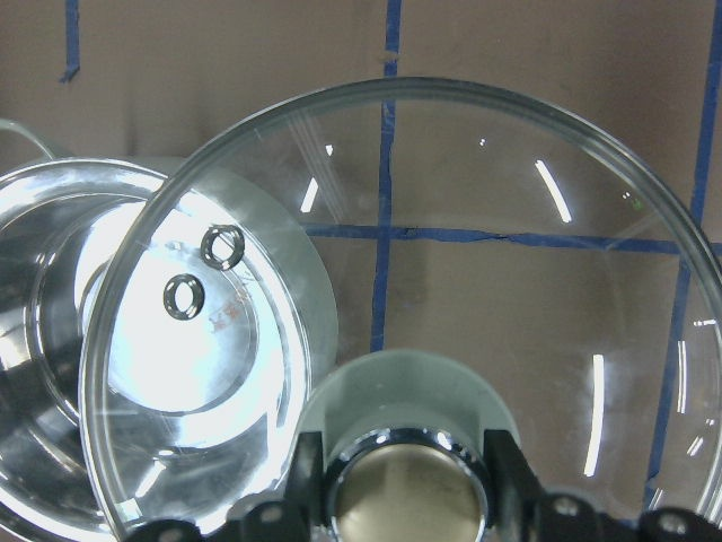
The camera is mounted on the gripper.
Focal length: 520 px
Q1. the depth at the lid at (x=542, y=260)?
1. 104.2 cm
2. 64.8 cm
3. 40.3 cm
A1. 3

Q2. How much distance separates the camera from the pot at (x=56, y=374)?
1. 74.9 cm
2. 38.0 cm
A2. 2

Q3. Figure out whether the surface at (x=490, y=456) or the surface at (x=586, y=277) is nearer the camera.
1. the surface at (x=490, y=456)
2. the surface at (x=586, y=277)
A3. 1

